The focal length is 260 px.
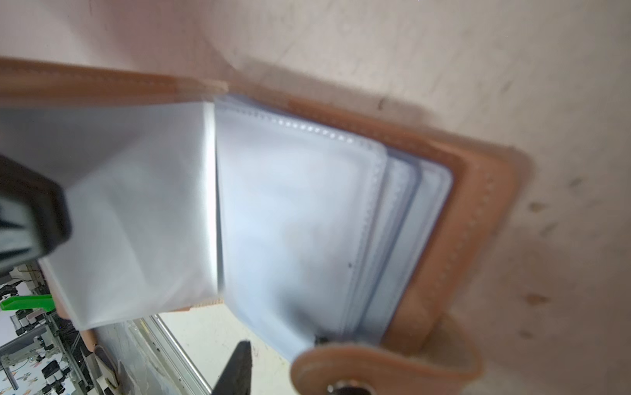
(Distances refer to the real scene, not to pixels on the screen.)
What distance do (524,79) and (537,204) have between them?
2.4 cm

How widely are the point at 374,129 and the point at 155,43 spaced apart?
0.338 feet

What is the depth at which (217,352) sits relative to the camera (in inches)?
6.87

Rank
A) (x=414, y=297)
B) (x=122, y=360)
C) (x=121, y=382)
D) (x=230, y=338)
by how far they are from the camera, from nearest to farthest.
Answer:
(x=414, y=297)
(x=230, y=338)
(x=122, y=360)
(x=121, y=382)

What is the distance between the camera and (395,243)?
2.86 inches

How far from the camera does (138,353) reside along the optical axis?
0.304 metres

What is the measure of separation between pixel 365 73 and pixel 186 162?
6.4 centimetres

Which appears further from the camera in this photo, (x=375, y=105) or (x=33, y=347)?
(x=33, y=347)

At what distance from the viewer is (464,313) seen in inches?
2.99

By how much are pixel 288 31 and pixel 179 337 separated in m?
0.235

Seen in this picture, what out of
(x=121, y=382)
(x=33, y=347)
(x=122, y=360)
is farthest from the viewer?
(x=33, y=347)

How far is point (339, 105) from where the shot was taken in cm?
7.2

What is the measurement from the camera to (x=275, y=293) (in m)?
0.105

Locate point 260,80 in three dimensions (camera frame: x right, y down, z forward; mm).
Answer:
(-18, -34, 82)

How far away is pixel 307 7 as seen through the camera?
69 mm

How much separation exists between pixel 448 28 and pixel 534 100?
0.068 feet

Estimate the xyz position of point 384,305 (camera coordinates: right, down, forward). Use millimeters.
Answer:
(20, 30, 80)

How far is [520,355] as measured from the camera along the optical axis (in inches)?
2.85

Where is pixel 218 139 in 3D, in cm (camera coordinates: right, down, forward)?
(-3.5, -1.9, 9.0)

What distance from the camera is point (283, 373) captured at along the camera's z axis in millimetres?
136

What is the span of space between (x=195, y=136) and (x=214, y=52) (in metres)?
0.029

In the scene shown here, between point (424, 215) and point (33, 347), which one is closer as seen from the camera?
point (424, 215)

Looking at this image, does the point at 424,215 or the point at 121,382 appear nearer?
the point at 424,215
